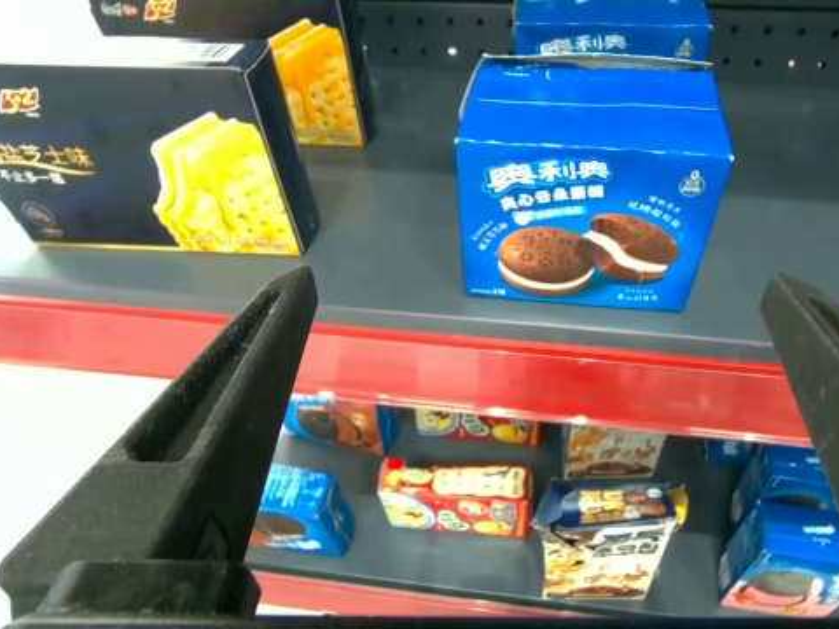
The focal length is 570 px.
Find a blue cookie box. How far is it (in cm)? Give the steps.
Location: (602, 137)
Opposite edges: (458, 170), (723, 189)
Apparent size = √((723 - 458)² + (189 - 170)²) = 266 px
Actual size ≈ 10.2 cm
Depth = focal length · actual size / apparent size = 570 · 10.2 / 266 = 21.9 cm
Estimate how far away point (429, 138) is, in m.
0.363
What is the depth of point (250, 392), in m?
0.094
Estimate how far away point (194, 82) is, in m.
0.230
